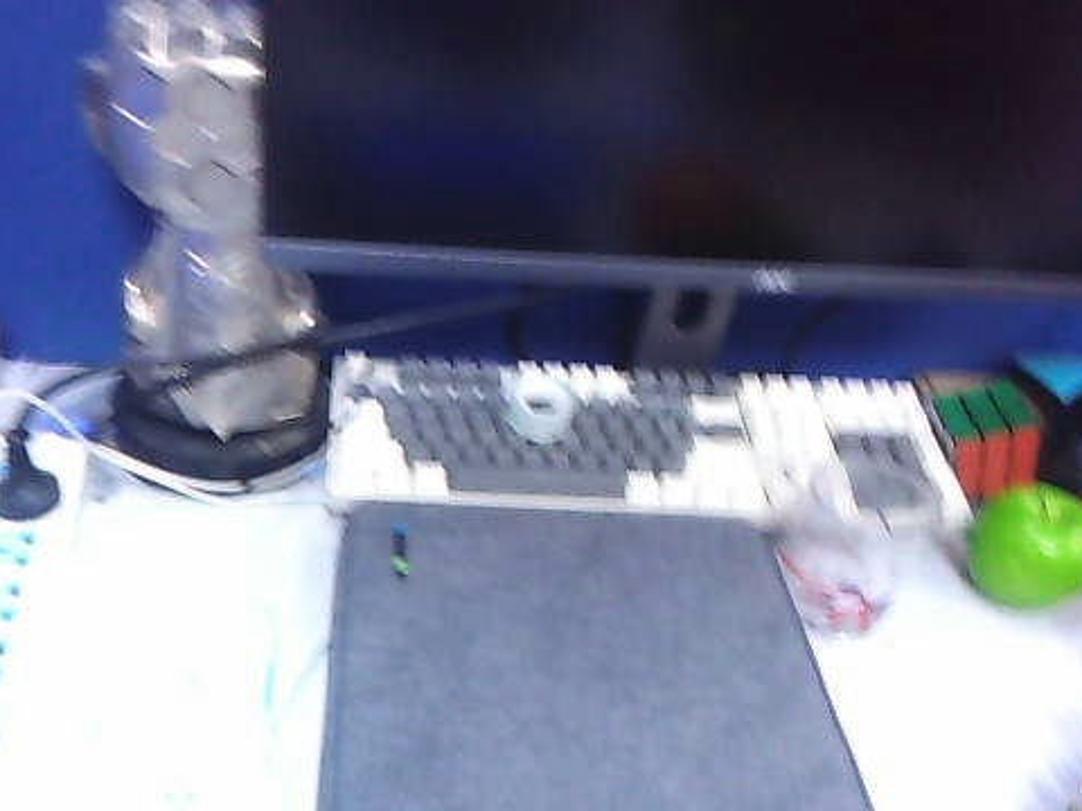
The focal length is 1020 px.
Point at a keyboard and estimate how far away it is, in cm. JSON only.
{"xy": [424, 426], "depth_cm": 69.5}
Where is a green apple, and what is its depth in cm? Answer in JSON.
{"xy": [1035, 541], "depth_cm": 65.6}
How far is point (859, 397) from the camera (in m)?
0.763
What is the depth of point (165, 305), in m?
0.632
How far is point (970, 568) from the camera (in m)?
0.705
